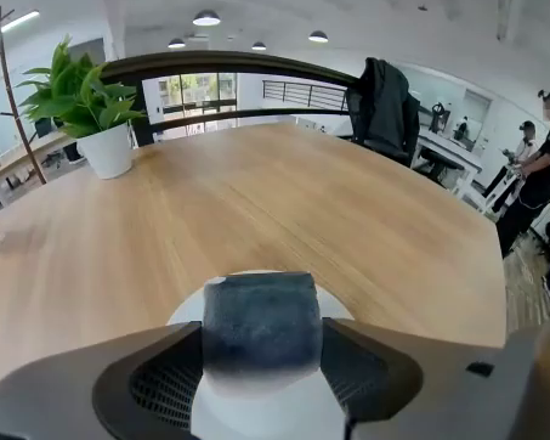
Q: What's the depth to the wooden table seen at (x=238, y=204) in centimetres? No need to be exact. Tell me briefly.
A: Roughly 26cm.
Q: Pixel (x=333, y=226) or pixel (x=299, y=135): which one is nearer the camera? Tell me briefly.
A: Closer: pixel (x=333, y=226)
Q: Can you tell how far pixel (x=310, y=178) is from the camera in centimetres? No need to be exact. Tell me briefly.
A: Maybe 34cm.
